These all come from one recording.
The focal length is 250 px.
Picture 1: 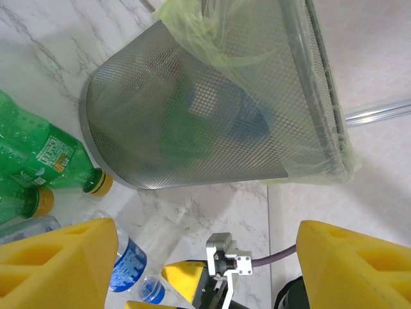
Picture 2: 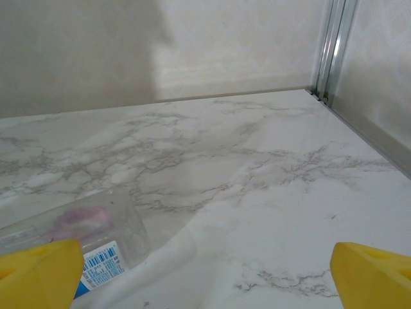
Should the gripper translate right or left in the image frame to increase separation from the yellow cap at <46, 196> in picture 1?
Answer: right
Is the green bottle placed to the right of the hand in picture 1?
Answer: Nope.
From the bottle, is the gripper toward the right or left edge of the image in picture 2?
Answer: right
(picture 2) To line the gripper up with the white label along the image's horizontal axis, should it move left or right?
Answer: left
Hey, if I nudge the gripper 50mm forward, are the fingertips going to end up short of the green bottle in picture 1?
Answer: Yep.
